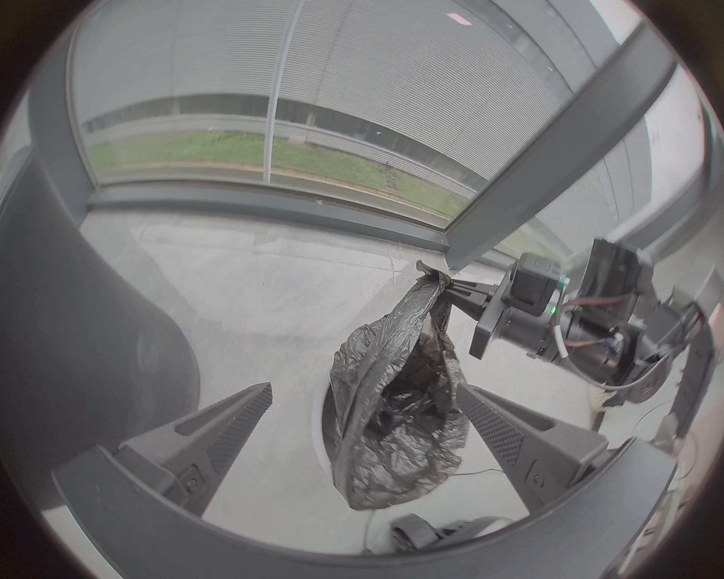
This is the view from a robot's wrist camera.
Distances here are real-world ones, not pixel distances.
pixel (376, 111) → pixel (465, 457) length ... 94.2 cm
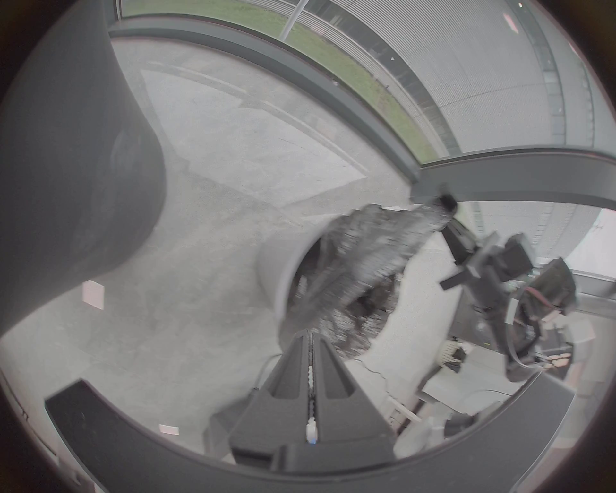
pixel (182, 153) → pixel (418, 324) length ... 136.5 cm
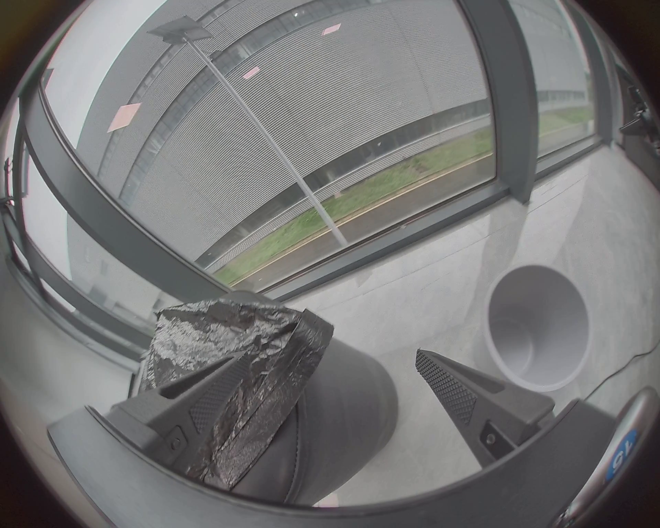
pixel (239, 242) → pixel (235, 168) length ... 27.5 cm
